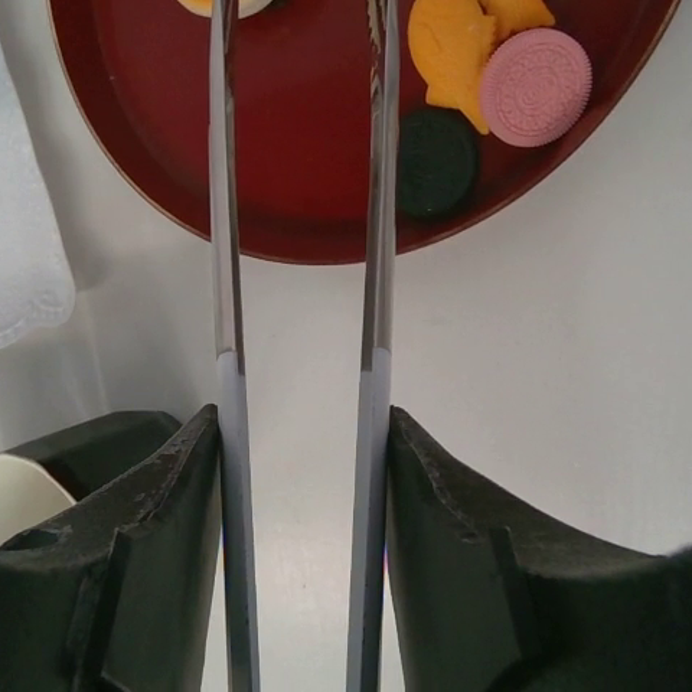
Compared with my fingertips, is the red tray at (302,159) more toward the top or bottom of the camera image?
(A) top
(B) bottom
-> (A) top
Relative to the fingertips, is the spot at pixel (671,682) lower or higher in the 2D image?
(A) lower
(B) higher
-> (A) lower
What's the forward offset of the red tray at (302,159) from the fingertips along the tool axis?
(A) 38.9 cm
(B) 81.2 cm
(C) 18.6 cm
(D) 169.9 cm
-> (C) 18.6 cm
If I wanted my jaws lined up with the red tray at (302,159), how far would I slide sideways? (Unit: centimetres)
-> 0.3 cm to the left.
